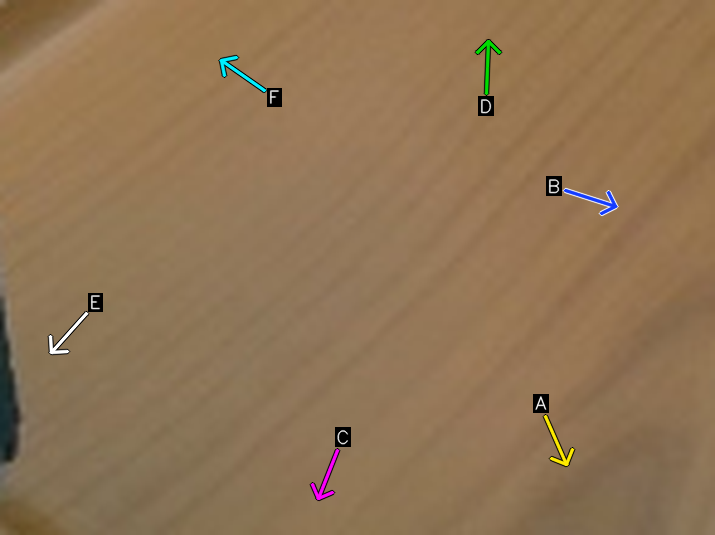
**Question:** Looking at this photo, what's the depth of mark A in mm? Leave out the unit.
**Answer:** 166

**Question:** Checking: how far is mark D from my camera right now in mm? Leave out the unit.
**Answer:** 219

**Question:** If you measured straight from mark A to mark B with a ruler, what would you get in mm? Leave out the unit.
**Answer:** 54

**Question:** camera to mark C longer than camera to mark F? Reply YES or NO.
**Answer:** NO

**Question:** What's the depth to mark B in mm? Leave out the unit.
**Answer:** 196

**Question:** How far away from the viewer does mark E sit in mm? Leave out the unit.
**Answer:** 171

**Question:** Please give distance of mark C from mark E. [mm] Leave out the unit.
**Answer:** 48

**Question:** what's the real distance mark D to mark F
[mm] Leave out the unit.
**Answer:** 56

